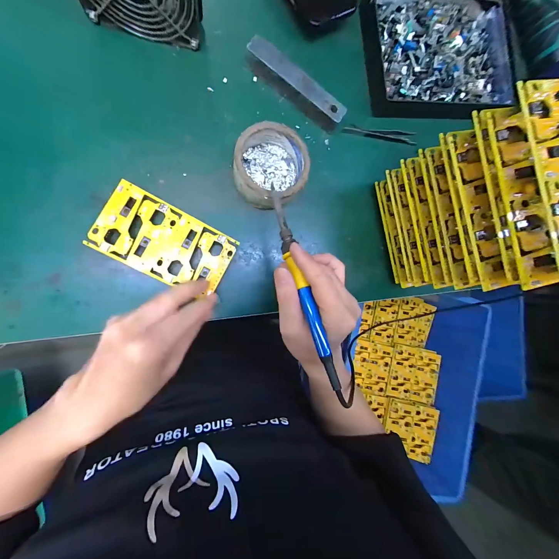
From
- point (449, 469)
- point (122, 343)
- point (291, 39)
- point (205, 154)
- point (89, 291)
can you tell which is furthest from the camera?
point (449, 469)

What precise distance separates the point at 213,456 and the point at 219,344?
0.453ft

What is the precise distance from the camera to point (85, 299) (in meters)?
0.275

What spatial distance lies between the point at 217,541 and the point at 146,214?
0.301m

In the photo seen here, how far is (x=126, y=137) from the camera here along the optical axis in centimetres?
29.0

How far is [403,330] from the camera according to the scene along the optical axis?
74.9 centimetres

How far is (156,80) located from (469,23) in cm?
45.7

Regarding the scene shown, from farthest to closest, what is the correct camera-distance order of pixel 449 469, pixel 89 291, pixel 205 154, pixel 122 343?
pixel 449 469 > pixel 205 154 > pixel 89 291 > pixel 122 343

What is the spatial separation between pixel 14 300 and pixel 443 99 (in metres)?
0.579

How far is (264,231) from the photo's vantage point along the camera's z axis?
0.322m

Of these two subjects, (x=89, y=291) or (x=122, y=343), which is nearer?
(x=122, y=343)

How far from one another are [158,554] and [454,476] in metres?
0.828

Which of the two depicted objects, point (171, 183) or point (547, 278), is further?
point (171, 183)

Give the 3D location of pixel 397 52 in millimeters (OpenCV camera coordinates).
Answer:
(165, -317, 353)

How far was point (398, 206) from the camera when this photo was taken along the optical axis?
12.18 inches

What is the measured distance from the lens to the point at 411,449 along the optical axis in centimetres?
69.0

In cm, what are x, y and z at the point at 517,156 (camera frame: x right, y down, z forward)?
(18.7, -9.6, 19.8)

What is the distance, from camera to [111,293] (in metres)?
0.278

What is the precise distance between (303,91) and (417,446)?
0.861 meters

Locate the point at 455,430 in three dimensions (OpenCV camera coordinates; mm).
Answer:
(491, 422, 706)

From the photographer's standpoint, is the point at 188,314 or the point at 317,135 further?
the point at 317,135

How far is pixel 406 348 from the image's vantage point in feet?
2.359

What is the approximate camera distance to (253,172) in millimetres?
313
